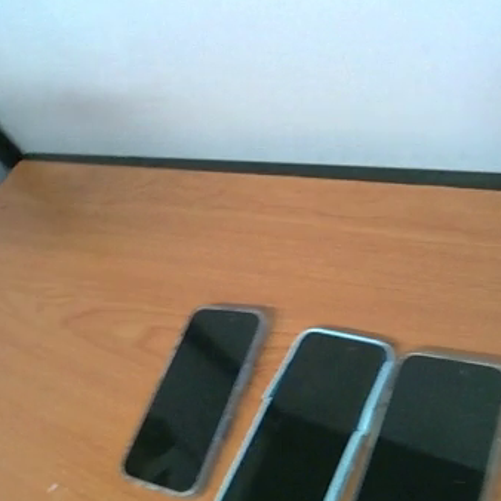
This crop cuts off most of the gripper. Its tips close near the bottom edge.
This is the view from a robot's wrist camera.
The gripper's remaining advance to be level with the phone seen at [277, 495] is 190 millimeters.
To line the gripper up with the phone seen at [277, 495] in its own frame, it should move 1 millimeter right and 208 millimeters down.
